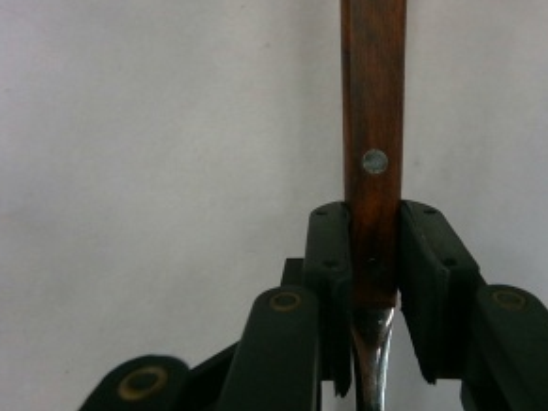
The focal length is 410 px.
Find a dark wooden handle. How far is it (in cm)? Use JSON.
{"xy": [381, 85], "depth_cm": 8.1}
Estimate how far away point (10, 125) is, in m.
0.111
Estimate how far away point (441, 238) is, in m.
0.079
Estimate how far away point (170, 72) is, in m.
0.116
